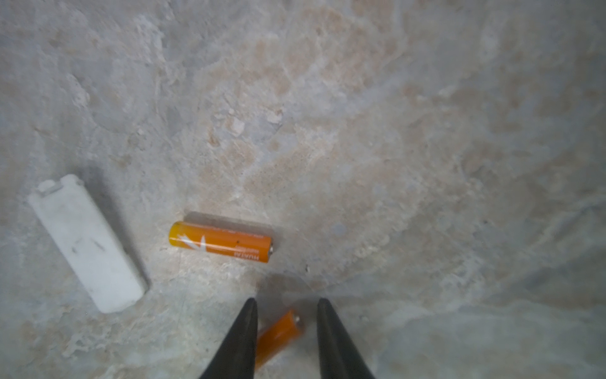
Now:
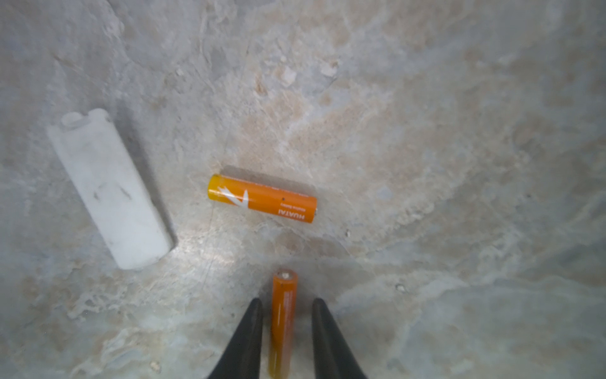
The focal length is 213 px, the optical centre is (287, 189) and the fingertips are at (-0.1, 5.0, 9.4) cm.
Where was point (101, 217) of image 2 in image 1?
[80, 268]
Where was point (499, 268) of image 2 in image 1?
[463, 295]
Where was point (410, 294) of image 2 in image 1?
[375, 324]
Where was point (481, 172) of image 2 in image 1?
[433, 202]
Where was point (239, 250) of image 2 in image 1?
[207, 289]
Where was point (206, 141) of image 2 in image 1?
[169, 191]
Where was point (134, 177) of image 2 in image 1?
[105, 230]
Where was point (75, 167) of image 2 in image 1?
[54, 227]
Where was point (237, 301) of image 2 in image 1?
[210, 337]
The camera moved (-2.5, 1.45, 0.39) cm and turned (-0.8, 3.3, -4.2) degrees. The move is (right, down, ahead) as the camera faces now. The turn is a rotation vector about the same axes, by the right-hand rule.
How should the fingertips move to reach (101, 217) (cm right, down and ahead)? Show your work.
In image 1: (80, 268)
Lens distortion: small
Without the rotation = (80, 268) rotated by (0.8, -3.3, 4.2) degrees = (50, 253)
Shift in x = 50 − 101 = -51 px
Pixels from centre = 50 − 287 = -237 px
Depth = (focal length × move right − pixels from centre × move ahead) ÷ shift = (213 × (-2.5) − (-237) × 0.39) ÷ (-51) = (-532.5 − (-92.43)) ÷ (-51) = -440.07 ÷ (-51) = 8.6 cm
Right of the camera = (x − centre x) × depth ÷ focal length = (101 − 287) × 8.6 ÷ 213 = -7.5 cm
Down from the camera = (y − centre y) × depth ÷ focal length = (217 − 189) × 8.6 ÷ 213 = 1.1 cm
Offset = (right, down, depth) − fingertips = (-7.5, 1.1, 8.6) − (-0.1, 5.0, 9.4) = (-7.4, -3.9, -0.8) cm
If I closed now, would that point be between the fingertips? no
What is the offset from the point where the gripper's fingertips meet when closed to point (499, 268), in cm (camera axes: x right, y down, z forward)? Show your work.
In image 1: (463, 295)
Lens distortion: small
Without the rotation = (463, 295) rotated by (0.8, -3.3, 4.2) degrees = (435, 298)
Shift in x = 435 − 499 = -64 px
Pixels from centre = 435 − 287 = 148 px
Depth = (focal length × move right − pixels from centre × move ahead) ÷ shift = (213 × (-2.5) − 148 × 0.39) ÷ (-64) = (-532.5 − 57.72) ÷ (-64) = -590.22 ÷ (-64) = 9.2 cm
Right of the camera ≈ 9.3 cm
Down from the camera ≈ 3.2 cm
Offset = (right, down, depth) − fingertips = (9.3, 3.2, 9.2) − (-0.1, 5.0, 9.4) = (9.4, -1.8, -0.2) cm
If I closed now, would that point be between the fingertips? no
